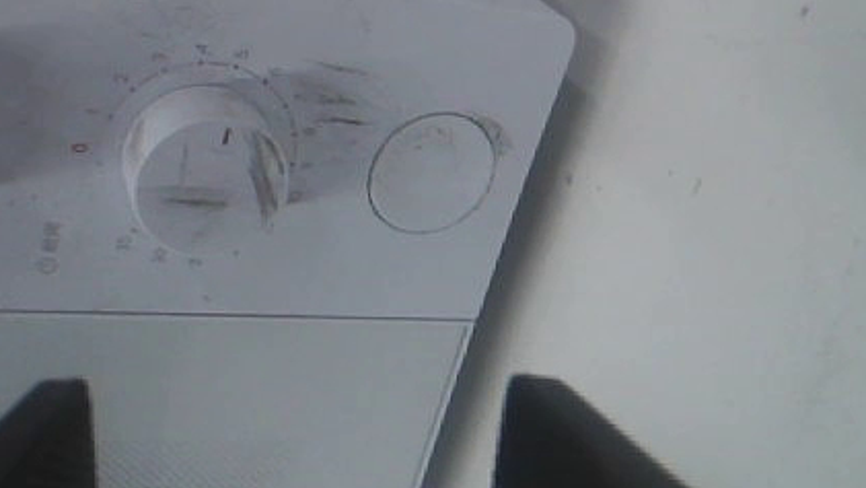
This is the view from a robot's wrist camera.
Which way is the round button near (437,173), left or right of the gripper jaws?
right

Along the gripper's forward direction, how far do the fingertips have left to the round button near (437,173) (metres)?
0.149 metres

